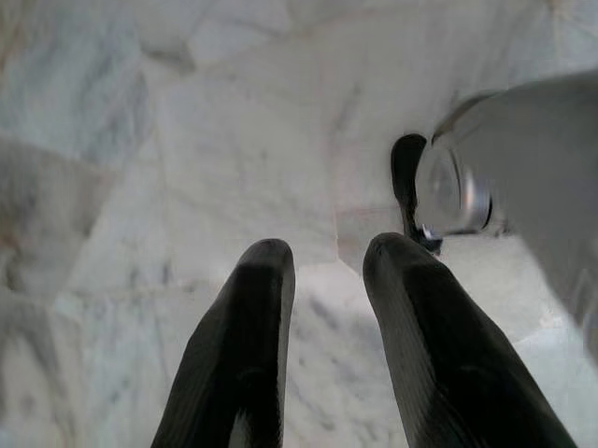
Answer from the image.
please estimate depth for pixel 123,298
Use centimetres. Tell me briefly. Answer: Maybe 79.4 cm.
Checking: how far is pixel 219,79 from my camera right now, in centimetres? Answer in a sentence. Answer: The camera is 69.4 cm from pixel 219,79.
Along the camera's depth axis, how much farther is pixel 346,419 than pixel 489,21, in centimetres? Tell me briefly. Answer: Approximately 10.8 cm.
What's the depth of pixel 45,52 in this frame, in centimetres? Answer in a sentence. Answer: Pixel 45,52 sits about 81.3 cm away.
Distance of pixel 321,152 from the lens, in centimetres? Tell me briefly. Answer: Around 67.0 cm.
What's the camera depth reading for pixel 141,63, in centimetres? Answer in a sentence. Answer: It's about 73.3 cm away.
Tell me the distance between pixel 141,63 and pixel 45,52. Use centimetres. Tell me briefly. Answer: Looks like 26.1 cm.
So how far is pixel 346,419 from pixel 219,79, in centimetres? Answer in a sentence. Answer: It comes to 67.3 cm.
